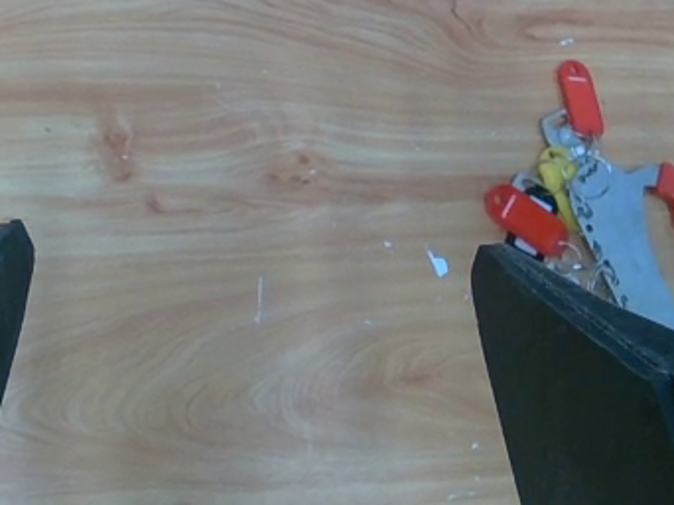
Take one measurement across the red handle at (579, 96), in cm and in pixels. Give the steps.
Physical size ≈ 4.5 cm
Edge pixels: (570, 62), (590, 136)
Size in pixels = sqrt((590 - 570)^2 + (136 - 62)^2) = 77 px
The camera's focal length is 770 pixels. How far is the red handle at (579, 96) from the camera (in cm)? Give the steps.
Distance = focal length * physical size / size in pixels = 770 * 4.5 / 77 = 45.0 cm
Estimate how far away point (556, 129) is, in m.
0.421
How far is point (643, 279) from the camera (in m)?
0.402
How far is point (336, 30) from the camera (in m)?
0.409
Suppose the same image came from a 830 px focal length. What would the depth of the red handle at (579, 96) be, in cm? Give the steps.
Distance = focal length * physical size / size in pixels = 830 * 4.5 / 77 = 48.5 cm
